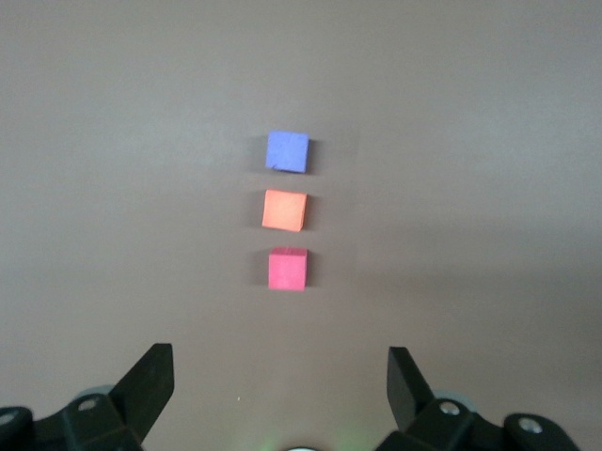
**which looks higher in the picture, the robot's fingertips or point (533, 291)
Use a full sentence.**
Point (533, 291) is higher in the picture.

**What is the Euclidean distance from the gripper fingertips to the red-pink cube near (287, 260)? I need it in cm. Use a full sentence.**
From the fingertips, the distance to the red-pink cube near (287, 260) comes to 43.5 centimeters.

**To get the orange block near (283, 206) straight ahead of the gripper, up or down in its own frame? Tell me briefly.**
Shift up.

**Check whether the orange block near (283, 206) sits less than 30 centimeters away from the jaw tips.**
No.

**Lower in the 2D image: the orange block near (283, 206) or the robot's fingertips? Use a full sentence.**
The robot's fingertips are lower in the 2D image.

